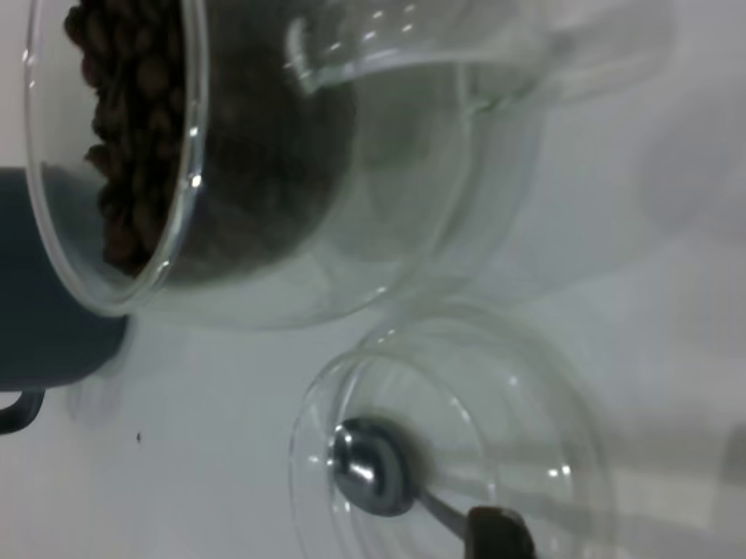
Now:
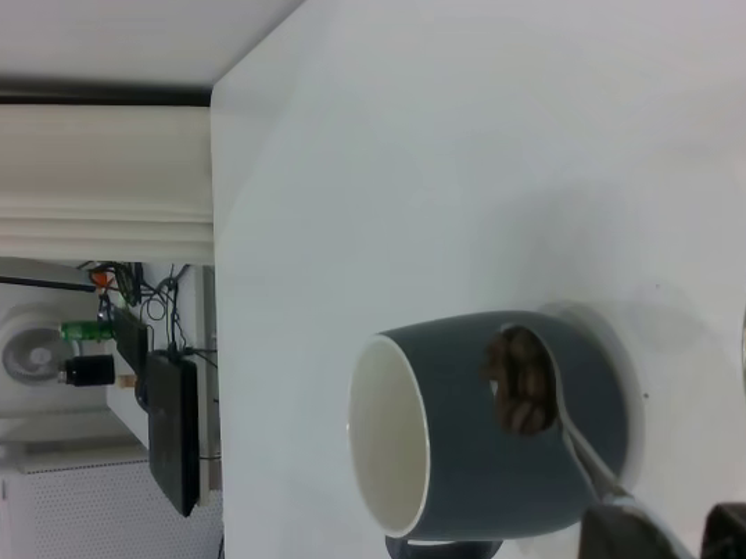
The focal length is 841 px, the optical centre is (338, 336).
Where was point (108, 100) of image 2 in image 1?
out of view
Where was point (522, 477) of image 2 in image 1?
out of view
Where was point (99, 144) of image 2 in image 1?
out of view
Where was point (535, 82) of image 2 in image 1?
out of view
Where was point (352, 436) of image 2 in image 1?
out of view
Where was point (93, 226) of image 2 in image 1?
out of view
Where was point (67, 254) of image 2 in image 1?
out of view
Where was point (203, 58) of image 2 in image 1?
out of view
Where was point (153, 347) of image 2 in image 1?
out of view
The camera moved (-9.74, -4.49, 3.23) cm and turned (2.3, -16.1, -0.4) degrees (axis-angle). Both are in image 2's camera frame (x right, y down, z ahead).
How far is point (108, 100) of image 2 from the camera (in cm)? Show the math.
Match in image 1: out of view, so can't triangulate
Depth ≈ 94.4 cm
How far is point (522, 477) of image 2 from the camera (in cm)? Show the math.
Match in image 1: out of view, so can't triangulate
Depth ≈ 29.9 cm
